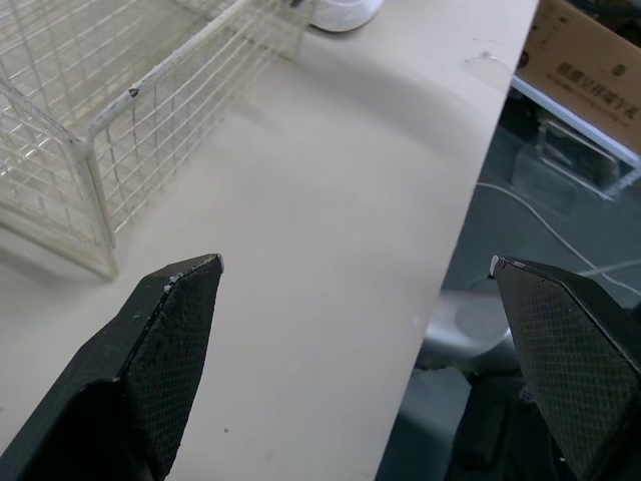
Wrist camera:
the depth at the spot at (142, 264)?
22.2 cm
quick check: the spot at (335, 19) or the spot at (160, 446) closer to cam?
The spot at (160, 446)
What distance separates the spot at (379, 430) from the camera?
21.9 cm
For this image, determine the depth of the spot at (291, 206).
27.3 cm
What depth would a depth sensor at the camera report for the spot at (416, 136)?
35.2 cm
